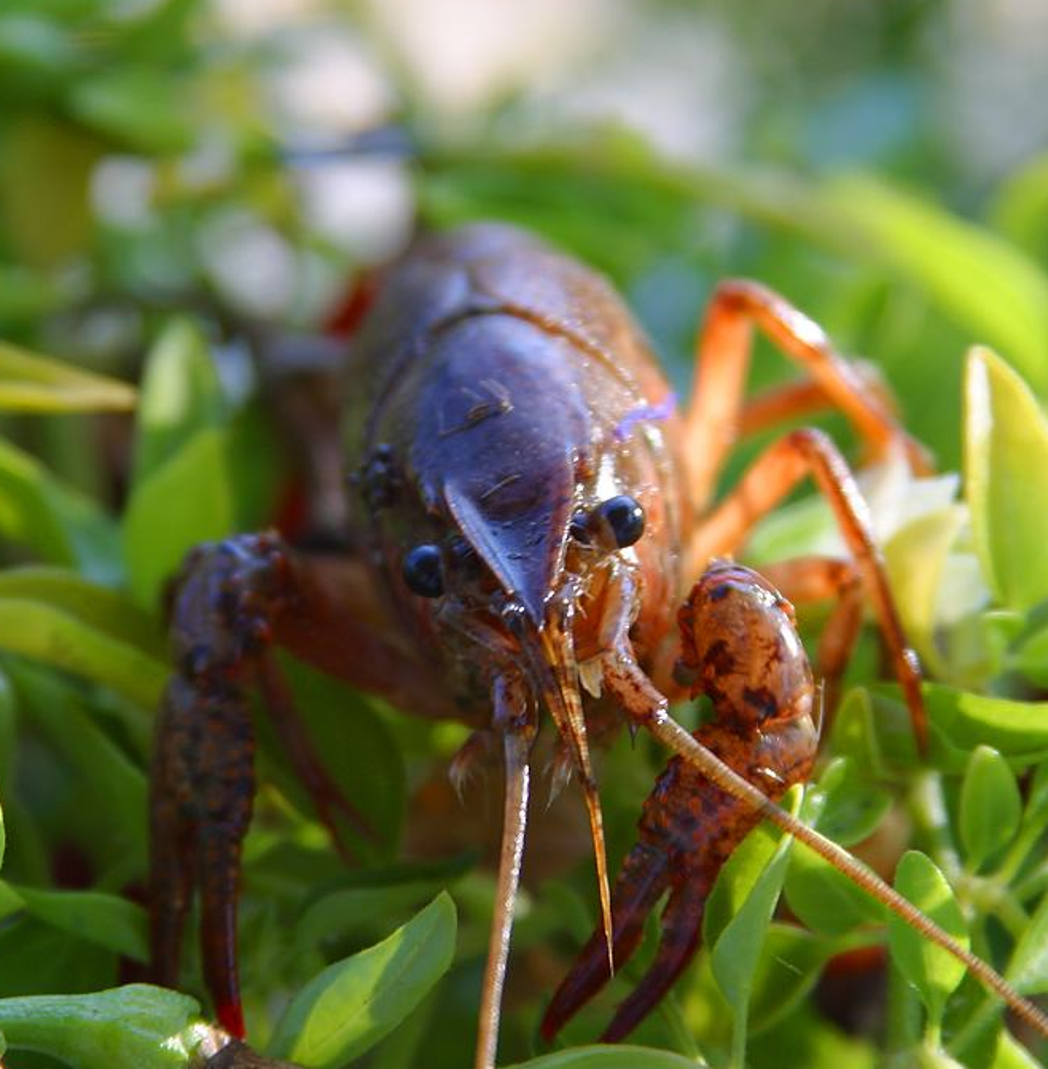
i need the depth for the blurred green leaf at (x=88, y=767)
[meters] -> That's 0.172 meters.
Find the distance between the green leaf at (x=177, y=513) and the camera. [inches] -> It's about 7.4 inches away.
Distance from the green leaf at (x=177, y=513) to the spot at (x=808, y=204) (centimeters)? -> It comes to 7.6 centimeters.
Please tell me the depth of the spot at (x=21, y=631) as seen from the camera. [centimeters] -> About 16.9 centimeters from the camera.
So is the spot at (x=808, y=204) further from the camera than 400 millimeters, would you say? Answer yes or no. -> no
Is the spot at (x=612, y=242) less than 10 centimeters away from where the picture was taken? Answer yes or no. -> no
